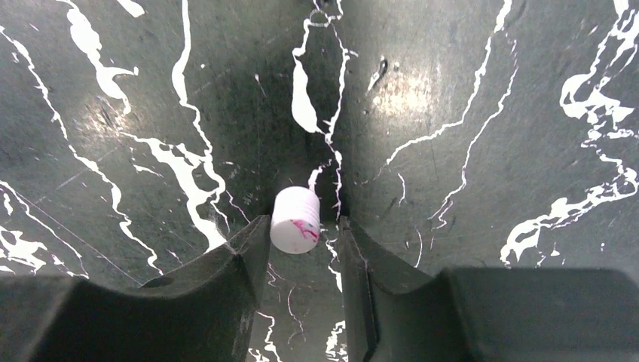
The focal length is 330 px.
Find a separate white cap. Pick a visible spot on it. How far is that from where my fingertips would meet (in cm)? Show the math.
Where the fingertips would meet: pixel (302, 223), depth ≈ 14.9 cm
Separate white cap: pixel (296, 209), depth ≈ 13.1 cm
Ahead = object depth - fingertip depth = 13.1 - 14.9 = -1.8 cm
Right of the fingertips ≈ -0.2 cm
Down from the fingertips ≈ -0.8 cm
Distance = sqrt(ahead^2 + right^2 + down^2) = sqrt((-1.8)^2 + (-0.2)^2 + (-0.8)^2) = 2.0 cm
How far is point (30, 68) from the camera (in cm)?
11.2
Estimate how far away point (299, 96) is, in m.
0.119
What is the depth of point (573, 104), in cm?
12.1
